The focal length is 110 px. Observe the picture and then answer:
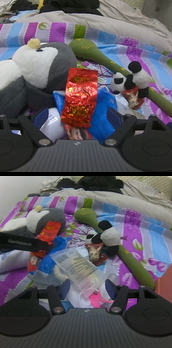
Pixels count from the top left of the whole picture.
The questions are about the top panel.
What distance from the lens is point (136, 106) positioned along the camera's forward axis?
263mm

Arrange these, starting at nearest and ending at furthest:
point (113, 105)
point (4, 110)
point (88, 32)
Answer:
point (4, 110)
point (113, 105)
point (88, 32)

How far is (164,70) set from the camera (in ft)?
1.357

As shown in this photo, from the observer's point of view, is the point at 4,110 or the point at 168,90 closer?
the point at 4,110

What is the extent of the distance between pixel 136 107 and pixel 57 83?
19.9 cm

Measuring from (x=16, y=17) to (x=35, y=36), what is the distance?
79.4cm

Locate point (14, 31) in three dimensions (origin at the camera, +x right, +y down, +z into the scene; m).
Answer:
(-0.310, -0.243, 0.379)

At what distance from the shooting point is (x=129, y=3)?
1311 mm

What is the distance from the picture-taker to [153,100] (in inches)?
11.33

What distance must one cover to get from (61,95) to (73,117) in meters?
0.048

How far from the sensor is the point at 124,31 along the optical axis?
0.454 m

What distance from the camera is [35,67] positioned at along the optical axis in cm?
19.5

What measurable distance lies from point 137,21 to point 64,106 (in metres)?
0.881

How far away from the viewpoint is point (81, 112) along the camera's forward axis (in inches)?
7.01

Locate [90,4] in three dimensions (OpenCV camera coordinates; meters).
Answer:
(0.045, -0.621, 0.691)

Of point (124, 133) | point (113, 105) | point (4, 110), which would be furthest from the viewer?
point (113, 105)

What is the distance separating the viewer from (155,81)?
0.357 m

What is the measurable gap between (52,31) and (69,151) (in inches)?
17.44

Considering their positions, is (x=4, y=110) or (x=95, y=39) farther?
(x=95, y=39)

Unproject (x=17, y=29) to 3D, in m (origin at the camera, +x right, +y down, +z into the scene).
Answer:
(-0.300, -0.252, 0.382)

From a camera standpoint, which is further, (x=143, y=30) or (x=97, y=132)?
(x=143, y=30)

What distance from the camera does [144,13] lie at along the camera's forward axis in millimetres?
1458

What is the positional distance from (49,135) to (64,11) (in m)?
0.747
